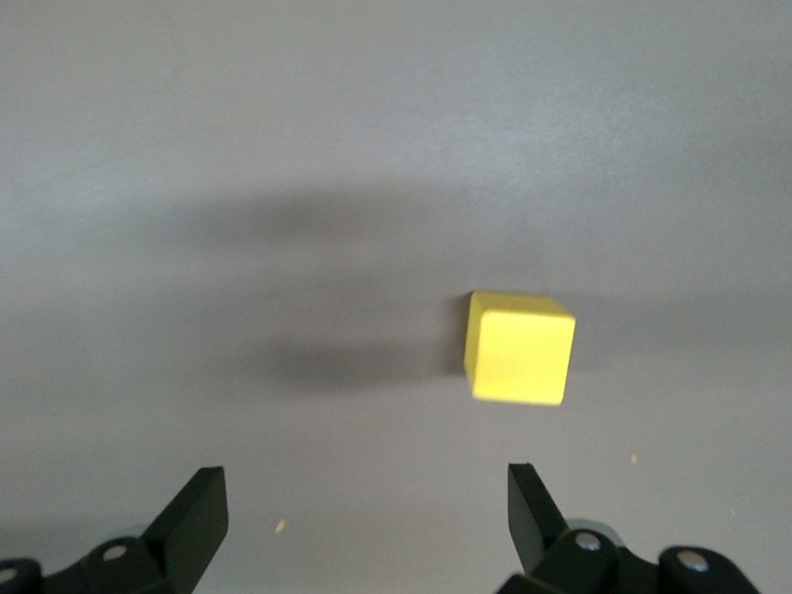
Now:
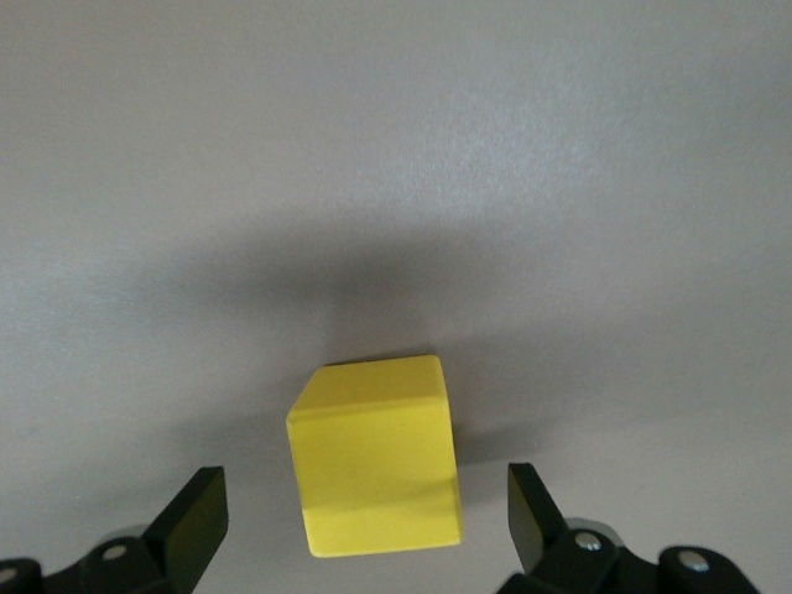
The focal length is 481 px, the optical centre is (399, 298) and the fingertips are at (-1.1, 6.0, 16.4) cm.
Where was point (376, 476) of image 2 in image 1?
[526, 354]
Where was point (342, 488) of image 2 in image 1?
[505, 358]
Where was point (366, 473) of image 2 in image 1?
[521, 352]
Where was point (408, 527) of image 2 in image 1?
[536, 388]
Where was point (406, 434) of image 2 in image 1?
[549, 333]
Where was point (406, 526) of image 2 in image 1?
[534, 387]
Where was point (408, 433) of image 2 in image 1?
[550, 333]
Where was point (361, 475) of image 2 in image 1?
[518, 353]
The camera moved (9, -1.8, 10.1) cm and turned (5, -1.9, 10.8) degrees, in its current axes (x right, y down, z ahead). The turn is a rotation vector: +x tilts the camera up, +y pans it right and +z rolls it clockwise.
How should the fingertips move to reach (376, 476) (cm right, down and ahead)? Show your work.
In image 1: (526, 354)
Lens distortion: small
Without the rotation = (526, 354) rotated by (-5, 1.9, -10.8) degrees = (557, 371)
Parallax in x = 557 - 376 = 181 px
Pixels from centre = 557 - 399 = 158 px
Depth = (focal length * move right - pixels from centre * move ahead) / parallax = (481 * 9 - 158 * 10.1) / 181 = (4329 - 1595.8) / 181 = 2733.2 / 181 = 15.1 cm
Right of the camera = (x - centre x) * depth / focal length = (376 - 399) * 15.1 / 481 = -0.7 cm
Down from the camera = (y - centre y) * depth / focal length = (476 - 298) * 15.1 / 481 = 5.6 cm
From the fingertips = (right, down, depth) - fingertips = (-0.7, 5.6, 15.1) - (-1.1, 6.0, 16.4) = (0.4, -0.4, -1.3) cm
Between the fingers? yes
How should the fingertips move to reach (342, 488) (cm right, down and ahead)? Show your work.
In image 1: (505, 358)
Lens distortion: small
Without the rotation = (505, 358) rotated by (-5, 1.9, -10.8) degrees = (537, 379)
Parallax in x = 537 - 342 = 195 px
Pixels from centre = 537 - 399 = 138 px
Depth = (focal length * move right - pixels from centre * move ahead) / parallax = (481 * 9 - 138 * 10.1) / 195 = (4329 - 1393.8) / 195 = 2935.2 / 195 = 15.1 cm
Right of the camera = (x - centre x) * depth / focal length = (342 - 399) * 15.1 / 481 = -1.8 cm
Down from the camera = (y - centre y) * depth / focal length = (488 - 298) * 15.1 / 481 = 6.0 cm
From the fingertips = (right, down, depth) - fingertips = (-1.8, 6.0, 15.1) - (-1.1, 6.0, 16.4) = (-0.7, 0.0, -1.3) cm
Between the fingers? yes
